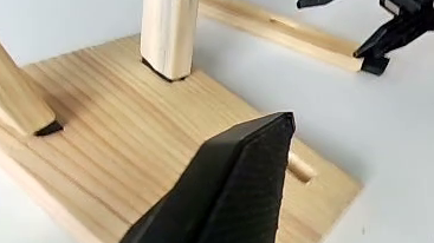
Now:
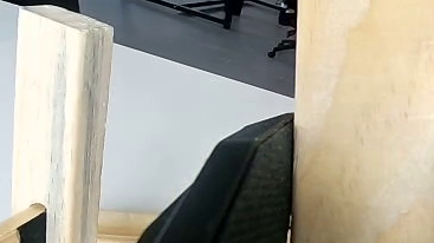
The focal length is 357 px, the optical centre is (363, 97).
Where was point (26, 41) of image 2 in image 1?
out of view
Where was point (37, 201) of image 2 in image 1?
out of view
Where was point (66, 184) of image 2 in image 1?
out of view
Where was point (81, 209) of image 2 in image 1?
out of view
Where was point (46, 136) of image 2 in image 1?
out of view
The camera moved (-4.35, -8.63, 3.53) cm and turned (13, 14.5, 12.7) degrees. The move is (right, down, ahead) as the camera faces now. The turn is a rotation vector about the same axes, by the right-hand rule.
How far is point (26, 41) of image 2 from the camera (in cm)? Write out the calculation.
Match in image 1: out of view, so can't triangulate
Depth ≈ 16.4 cm
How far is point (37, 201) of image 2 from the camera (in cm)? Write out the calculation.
Match in image 1: out of view, so can't triangulate
Depth ≈ 17.7 cm
